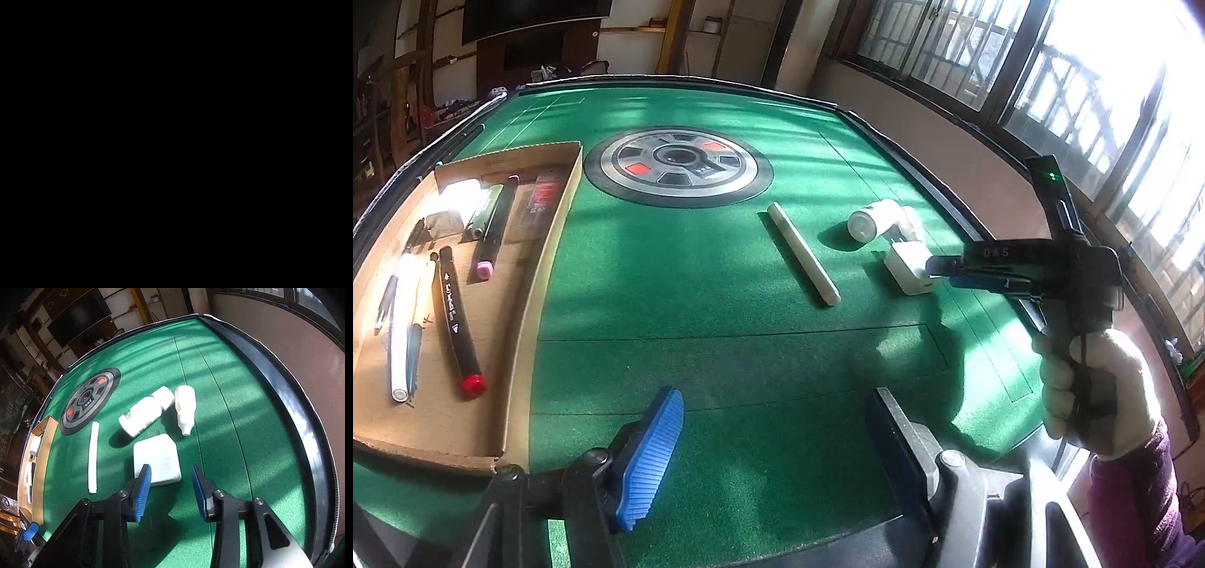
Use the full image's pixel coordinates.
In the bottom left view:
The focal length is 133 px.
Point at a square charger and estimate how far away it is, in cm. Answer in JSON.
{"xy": [156, 458], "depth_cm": 13.5}
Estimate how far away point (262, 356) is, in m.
0.20
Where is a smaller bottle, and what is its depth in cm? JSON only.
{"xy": [185, 411], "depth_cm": 15.8}
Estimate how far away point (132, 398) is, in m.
0.23
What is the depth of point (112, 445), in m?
0.19
